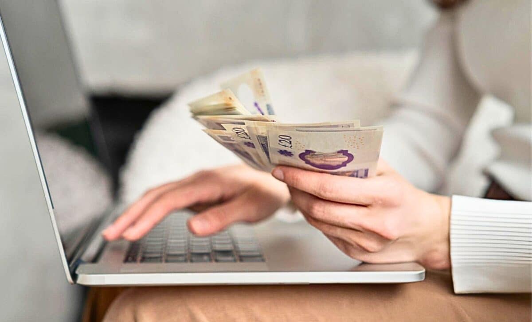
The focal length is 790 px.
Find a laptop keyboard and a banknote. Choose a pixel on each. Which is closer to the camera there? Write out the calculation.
Laptop keyboard: at (193, 245), depth ≈ 60.8 cm
Banknote: at (327, 149), depth ≈ 49.4 cm
Comparison: 49.4 < 60.8
Closer to the camera: banknote
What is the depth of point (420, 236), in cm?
54.9
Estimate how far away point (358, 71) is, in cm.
90.1
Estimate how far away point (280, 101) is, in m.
0.881
